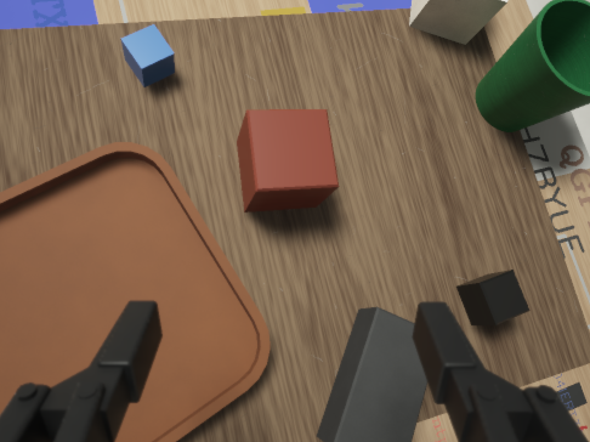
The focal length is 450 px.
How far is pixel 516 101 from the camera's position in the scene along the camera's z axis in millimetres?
314

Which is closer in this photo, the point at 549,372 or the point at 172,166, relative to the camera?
the point at 172,166

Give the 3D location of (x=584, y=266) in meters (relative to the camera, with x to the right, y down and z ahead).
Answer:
(0.218, 0.034, 0.343)

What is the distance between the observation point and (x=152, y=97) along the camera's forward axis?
0.290 metres

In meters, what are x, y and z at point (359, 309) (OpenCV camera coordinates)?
(0.041, 0.056, 0.288)

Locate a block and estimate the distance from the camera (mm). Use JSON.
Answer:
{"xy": [455, 10], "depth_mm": 331}

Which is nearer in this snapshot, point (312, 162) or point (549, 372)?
point (312, 162)

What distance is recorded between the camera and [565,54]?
328mm

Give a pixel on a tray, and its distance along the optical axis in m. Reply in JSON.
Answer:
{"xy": [84, 278], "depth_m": 0.252}

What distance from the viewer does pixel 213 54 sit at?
1.008ft

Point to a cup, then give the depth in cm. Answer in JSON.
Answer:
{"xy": [533, 78], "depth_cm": 29.1}

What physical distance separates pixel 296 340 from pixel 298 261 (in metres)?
0.049

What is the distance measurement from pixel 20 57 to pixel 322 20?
20.4 centimetres

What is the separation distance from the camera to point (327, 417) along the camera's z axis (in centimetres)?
26.2

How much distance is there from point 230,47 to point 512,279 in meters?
0.244

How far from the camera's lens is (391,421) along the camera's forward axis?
248mm

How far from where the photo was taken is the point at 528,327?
1.045ft

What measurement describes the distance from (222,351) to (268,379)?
3.3 centimetres

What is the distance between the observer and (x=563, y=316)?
328 millimetres

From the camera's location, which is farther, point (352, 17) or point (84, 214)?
point (352, 17)
